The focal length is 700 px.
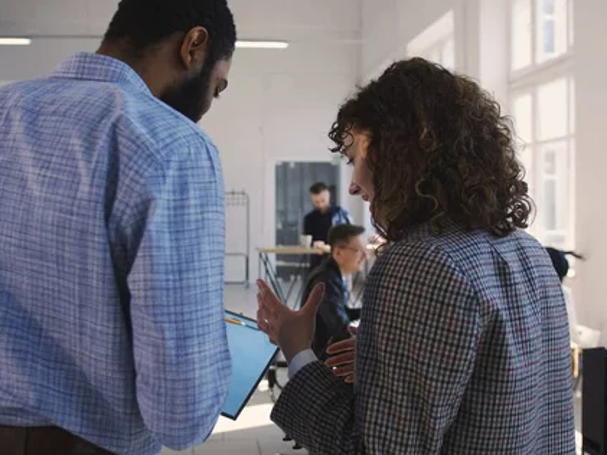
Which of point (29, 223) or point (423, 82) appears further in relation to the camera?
point (423, 82)

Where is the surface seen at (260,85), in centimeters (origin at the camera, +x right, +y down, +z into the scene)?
(-78, -254, 1259)

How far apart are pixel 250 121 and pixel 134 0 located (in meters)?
11.6

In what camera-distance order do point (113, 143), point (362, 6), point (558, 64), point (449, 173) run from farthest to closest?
point (362, 6), point (558, 64), point (449, 173), point (113, 143)

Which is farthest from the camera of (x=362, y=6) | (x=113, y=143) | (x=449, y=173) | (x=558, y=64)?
(x=362, y=6)

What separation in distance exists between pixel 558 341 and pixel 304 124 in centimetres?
1184

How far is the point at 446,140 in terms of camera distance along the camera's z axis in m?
1.07

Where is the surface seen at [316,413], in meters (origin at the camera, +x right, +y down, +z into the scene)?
(0.02, 0.28, 1.08)

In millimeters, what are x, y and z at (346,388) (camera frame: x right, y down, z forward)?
(67, 250, 1099)

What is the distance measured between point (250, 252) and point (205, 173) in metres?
11.8

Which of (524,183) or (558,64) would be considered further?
(558,64)

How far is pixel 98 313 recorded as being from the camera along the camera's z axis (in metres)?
0.88

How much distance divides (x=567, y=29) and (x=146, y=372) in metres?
6.18

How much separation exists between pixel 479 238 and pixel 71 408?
0.62 meters

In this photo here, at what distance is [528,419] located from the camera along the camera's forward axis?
3.40 ft

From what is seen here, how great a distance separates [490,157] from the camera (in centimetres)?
109

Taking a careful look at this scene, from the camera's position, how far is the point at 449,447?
101 centimetres

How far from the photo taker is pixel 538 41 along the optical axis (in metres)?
6.79

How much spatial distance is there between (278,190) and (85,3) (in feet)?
15.6

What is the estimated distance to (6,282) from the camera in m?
0.92

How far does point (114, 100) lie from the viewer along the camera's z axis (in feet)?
3.04

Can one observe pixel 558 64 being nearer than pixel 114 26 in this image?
No

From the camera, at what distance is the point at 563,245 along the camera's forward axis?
6412 mm
